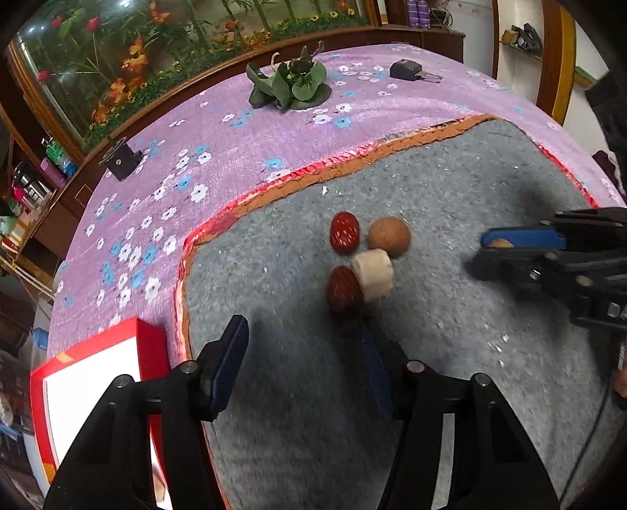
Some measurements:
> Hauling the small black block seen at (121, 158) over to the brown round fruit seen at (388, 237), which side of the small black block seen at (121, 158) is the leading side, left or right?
right
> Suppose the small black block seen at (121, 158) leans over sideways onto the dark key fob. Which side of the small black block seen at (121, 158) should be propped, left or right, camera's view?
right
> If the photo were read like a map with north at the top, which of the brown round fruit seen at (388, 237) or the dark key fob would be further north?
the dark key fob
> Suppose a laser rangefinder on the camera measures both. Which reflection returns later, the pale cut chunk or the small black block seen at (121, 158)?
the small black block
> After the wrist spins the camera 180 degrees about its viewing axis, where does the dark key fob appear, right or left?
left
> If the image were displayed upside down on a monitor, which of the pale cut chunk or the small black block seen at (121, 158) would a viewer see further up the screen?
the pale cut chunk
